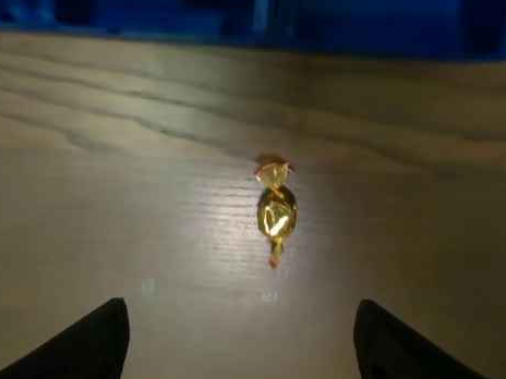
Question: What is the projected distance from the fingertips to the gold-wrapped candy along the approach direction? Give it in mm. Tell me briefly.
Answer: 94 millimetres forward.

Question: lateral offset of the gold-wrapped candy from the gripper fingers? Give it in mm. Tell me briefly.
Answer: For the gold-wrapped candy: 16 millimetres to the right.

